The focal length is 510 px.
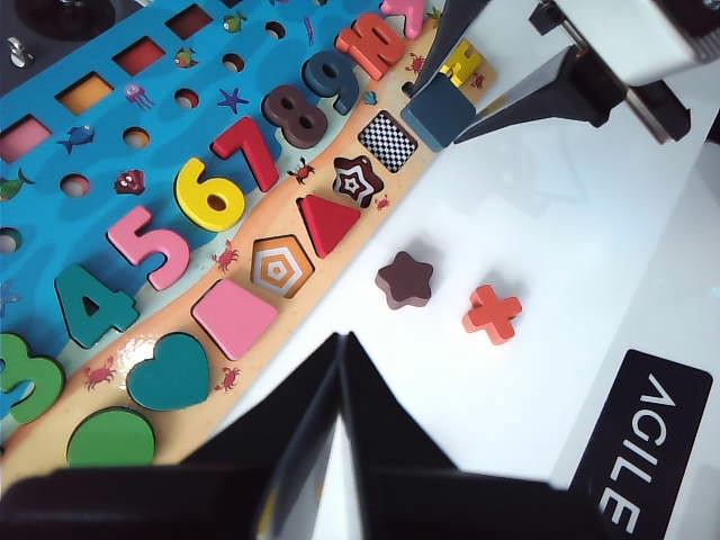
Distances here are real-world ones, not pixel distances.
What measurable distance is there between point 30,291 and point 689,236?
0.505 m

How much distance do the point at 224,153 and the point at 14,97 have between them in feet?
0.370

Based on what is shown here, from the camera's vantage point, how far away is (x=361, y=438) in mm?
74

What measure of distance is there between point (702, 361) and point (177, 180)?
419 millimetres

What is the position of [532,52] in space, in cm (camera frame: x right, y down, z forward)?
(15.0, -20.2, 47.4)

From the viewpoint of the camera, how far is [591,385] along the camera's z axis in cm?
35.9

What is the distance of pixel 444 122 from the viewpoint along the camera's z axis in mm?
222

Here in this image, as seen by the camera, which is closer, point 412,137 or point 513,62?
point 412,137

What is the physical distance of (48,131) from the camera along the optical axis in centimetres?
28.2

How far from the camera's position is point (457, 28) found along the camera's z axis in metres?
0.218

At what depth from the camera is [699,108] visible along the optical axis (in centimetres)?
50.5

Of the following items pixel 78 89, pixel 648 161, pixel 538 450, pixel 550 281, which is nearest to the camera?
pixel 78 89

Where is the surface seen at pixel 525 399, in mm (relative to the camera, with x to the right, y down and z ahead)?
(104, 86, 340)

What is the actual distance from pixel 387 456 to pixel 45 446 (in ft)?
0.791

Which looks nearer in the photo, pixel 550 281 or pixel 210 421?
pixel 210 421

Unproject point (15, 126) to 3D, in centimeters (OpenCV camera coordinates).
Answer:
(-19.2, -7.8, 27.6)

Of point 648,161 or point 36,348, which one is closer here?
point 36,348

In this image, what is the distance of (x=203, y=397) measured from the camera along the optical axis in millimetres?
273

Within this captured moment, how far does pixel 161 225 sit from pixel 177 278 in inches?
1.30

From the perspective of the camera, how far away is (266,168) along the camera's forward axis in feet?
1.057

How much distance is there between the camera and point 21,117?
0.908 feet

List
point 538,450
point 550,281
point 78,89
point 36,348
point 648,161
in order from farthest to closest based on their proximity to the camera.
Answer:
point 648,161 → point 550,281 → point 538,450 → point 78,89 → point 36,348

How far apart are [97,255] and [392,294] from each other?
16.9cm
